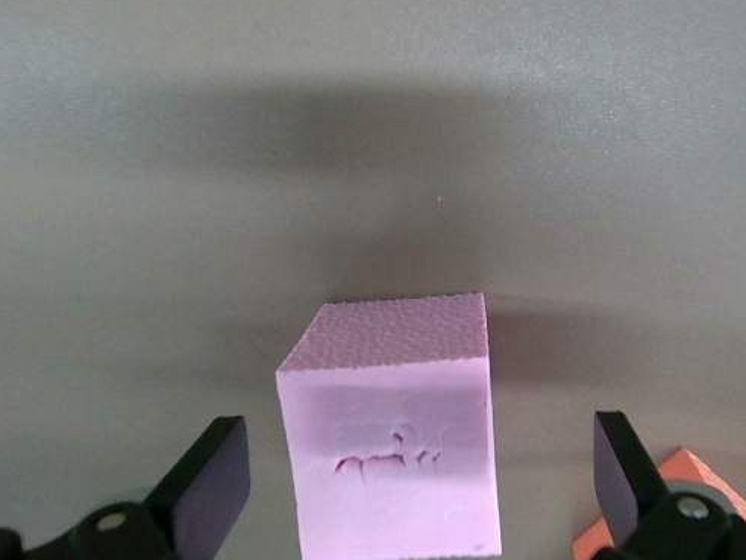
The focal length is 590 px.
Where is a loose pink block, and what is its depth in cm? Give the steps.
Position in the image: (393, 430)
Opposite edges: (287, 437), (493, 424)
Size in pixels = √((493 − 287)² + (437 − 424)²) = 206 px
Physical size ≈ 5.9 cm
Distance from the camera = focal length × physical size / size in pixels = 590 × 5.9 / 206 = 16.9 cm
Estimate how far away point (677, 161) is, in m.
0.207
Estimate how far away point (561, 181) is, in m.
0.209
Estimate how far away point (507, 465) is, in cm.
22.9
